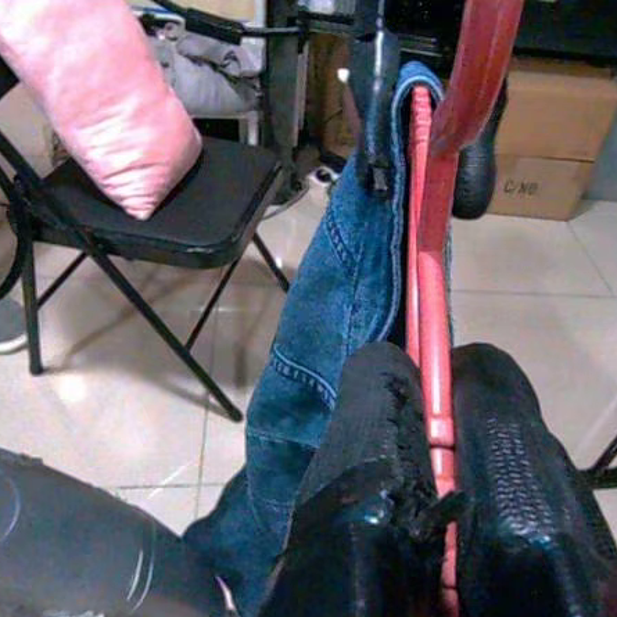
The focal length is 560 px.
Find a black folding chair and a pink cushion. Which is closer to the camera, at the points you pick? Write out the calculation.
Black folding chair: pixel (228, 201), depth ≈ 92.4 cm
Pink cushion: pixel (83, 83), depth ≈ 78.8 cm
Depths: 78.8 < 92.4
Answer: pink cushion
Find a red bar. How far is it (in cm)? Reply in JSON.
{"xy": [431, 361], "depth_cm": 8.3}
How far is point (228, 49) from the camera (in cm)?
125.5
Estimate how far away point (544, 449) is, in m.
0.067
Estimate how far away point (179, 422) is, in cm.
101.0
